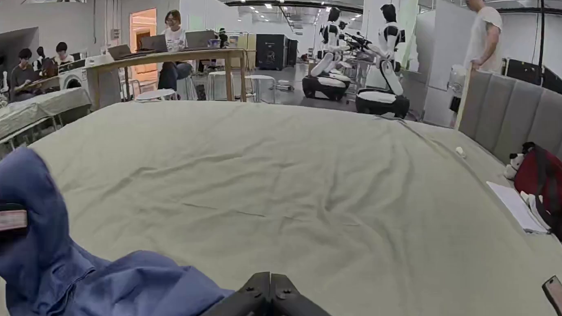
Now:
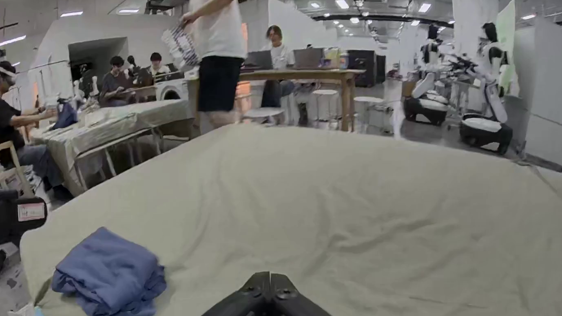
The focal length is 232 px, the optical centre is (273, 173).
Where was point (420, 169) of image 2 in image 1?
[261, 121]
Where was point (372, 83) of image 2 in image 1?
[281, 66]
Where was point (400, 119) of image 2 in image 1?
[301, 97]
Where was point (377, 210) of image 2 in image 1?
[194, 150]
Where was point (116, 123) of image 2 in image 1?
[18, 114]
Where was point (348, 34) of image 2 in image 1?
[263, 20]
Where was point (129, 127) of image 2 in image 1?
[31, 117]
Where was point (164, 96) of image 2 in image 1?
[67, 85]
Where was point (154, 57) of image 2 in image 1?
[60, 47]
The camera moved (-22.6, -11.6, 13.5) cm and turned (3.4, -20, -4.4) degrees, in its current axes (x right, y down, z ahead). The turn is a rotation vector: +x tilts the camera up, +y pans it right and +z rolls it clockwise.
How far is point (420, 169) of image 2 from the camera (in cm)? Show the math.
In image 1: (261, 121)
Lens distortion: too large to triangulate
Depth ≈ 66.0 cm
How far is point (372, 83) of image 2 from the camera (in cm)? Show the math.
In image 1: (281, 66)
Lens distortion: too large to triangulate
Depth ≈ 704.6 cm
